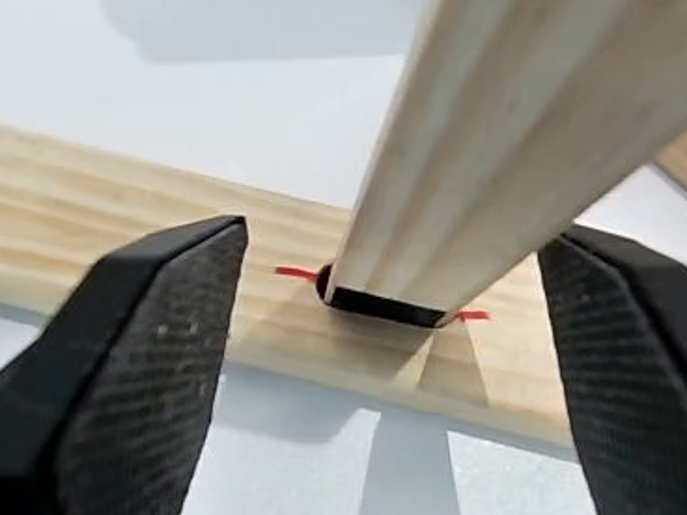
distance the spot at <322, 245> to the spot at <338, 125> (millimetres) ... 46
distance the spot at <206, 269> to the spot at <140, 133> (millimetres) ... 88
distance the spot at <301, 34> to the spot at <308, 49> (millimetres) ... 6
